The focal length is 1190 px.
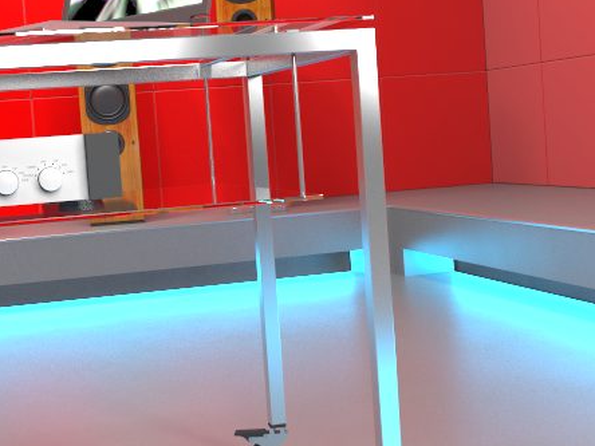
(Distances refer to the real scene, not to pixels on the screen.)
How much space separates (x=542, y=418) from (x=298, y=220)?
2.14 meters

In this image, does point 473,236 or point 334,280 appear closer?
point 473,236

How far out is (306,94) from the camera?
5.06m

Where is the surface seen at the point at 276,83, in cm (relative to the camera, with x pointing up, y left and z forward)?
(59, 9, 503)

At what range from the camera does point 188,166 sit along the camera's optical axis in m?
4.93

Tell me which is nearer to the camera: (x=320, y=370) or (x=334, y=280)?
(x=320, y=370)

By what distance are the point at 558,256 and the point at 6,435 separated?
5.20 ft

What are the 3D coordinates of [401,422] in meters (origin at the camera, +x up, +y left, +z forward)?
(-0.37, -0.19, 2.23)

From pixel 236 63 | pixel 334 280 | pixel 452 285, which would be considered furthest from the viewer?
pixel 334 280

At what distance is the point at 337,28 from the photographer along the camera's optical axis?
1.52 metres

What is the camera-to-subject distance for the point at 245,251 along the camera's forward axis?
421 centimetres

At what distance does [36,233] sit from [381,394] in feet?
9.55

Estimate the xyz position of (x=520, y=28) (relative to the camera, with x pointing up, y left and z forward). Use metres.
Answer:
(0.81, -0.93, 4.96)

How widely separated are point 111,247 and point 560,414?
86.1 inches

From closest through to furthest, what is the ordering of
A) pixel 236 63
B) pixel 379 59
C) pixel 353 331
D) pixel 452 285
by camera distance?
pixel 236 63 < pixel 353 331 < pixel 452 285 < pixel 379 59

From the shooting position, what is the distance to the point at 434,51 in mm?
5224

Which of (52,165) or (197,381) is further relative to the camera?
(197,381)

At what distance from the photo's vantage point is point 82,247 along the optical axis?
404cm

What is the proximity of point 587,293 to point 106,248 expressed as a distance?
1613 mm

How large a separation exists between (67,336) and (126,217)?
96 centimetres

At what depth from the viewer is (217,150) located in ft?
16.3

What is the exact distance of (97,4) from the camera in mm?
1764

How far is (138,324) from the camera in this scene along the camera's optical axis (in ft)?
11.8
